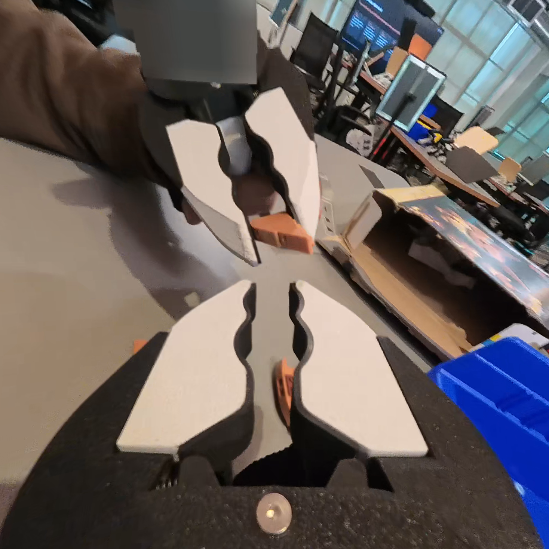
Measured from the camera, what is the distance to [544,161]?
3.569m

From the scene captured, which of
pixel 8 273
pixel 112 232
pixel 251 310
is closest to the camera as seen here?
pixel 251 310

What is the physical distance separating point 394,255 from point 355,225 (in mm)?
108

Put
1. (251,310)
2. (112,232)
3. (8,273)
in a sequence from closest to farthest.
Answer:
(251,310) → (8,273) → (112,232)

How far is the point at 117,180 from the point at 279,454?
11.22 inches

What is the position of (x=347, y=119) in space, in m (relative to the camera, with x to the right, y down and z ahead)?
(0.502, -1.044, 2.199)

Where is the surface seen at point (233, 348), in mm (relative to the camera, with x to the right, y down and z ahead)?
(-12, 23, 87)

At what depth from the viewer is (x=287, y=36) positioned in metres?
4.710

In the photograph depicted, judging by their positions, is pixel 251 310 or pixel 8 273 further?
pixel 8 273

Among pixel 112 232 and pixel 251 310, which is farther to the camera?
pixel 112 232

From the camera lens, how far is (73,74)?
27.4 cm

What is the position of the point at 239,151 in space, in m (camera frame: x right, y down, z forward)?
(-0.022, -0.077, 0.203)

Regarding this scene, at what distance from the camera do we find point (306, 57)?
13.912 ft

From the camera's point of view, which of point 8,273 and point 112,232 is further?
point 112,232

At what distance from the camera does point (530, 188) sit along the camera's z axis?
3.982 m

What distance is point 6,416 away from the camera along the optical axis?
13.5 centimetres

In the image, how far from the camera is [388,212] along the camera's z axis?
0.442m

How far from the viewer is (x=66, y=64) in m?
0.275

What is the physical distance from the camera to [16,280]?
18.6 cm

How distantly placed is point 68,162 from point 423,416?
0.344 meters

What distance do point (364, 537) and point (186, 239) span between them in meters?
0.270

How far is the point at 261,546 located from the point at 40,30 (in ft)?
1.271

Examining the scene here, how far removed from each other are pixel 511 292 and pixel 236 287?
0.366 metres
